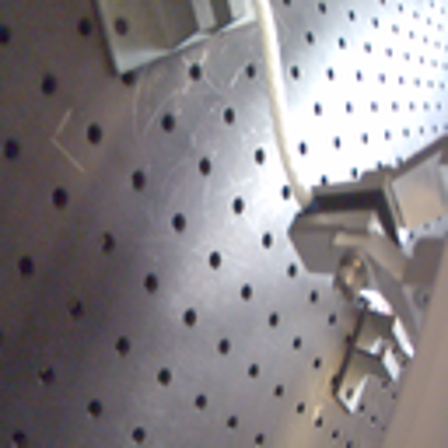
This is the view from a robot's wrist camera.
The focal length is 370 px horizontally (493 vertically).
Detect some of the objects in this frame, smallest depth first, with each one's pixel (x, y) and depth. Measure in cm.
1. metal bracket: [138, 33]; 14.8 cm
2. metal bracket: [376, 334]; 26.1 cm

